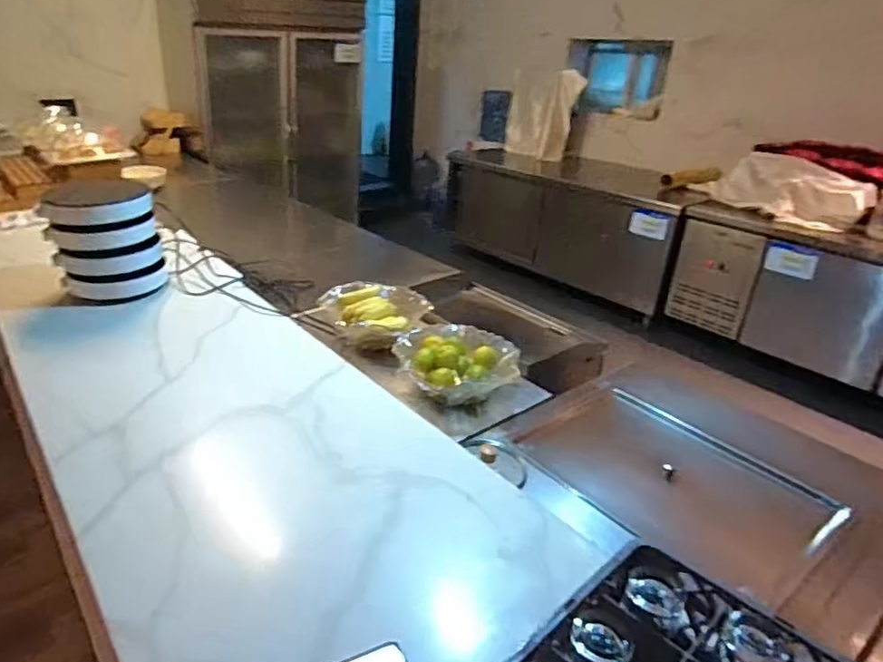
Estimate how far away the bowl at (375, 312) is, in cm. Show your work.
Edge pixels: (319, 310), (433, 310)
Real span ≈ 30.8 cm
Span in pixels = 433 - 319 = 114 px
Focal length ≈ 590 px
Distance from the camera = focal length * real span / span in pixels = 590 * 30.8 / 114 = 159.4 cm
